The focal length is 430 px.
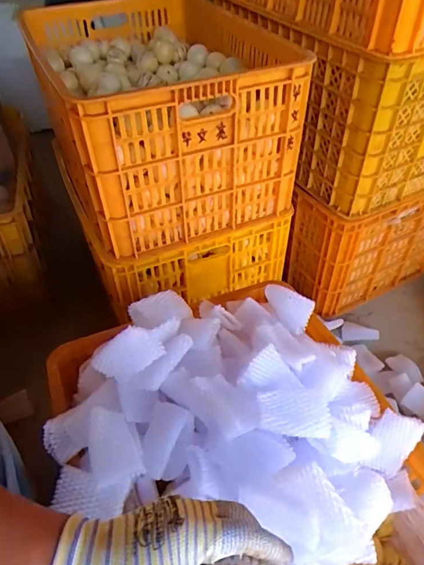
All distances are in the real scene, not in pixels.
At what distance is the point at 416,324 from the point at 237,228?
0.572m

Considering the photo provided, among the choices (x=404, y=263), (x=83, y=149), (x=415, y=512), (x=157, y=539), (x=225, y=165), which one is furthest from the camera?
(x=404, y=263)

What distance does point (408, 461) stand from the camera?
1.793 ft

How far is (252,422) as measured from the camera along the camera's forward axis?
49.5 centimetres

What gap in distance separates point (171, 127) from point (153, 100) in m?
0.072

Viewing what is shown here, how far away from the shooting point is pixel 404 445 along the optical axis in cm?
53.8

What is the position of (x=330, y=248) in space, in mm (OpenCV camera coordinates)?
(267, -76, 957)

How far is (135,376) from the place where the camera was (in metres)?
0.541

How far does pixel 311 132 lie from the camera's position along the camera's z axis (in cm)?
91.9

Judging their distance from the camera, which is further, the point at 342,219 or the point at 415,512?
the point at 342,219

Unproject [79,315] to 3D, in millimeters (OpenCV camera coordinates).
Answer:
(-347, 86, 1127)

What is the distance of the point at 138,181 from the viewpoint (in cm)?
75.3

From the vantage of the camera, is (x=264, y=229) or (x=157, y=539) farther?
(x=264, y=229)

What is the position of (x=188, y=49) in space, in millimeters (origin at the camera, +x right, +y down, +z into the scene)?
(-53, -534, 992)

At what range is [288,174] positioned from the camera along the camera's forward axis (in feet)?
2.795

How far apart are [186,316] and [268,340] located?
5.56 inches

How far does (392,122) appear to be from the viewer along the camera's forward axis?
0.757 m

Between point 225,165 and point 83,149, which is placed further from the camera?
point 225,165

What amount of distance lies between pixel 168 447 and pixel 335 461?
7.71 inches

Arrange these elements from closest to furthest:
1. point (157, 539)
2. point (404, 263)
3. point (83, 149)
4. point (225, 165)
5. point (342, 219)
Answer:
point (157, 539)
point (83, 149)
point (225, 165)
point (342, 219)
point (404, 263)

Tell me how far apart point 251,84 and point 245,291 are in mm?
339

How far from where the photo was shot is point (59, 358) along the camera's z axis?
64.5 cm

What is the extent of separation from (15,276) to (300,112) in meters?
0.761
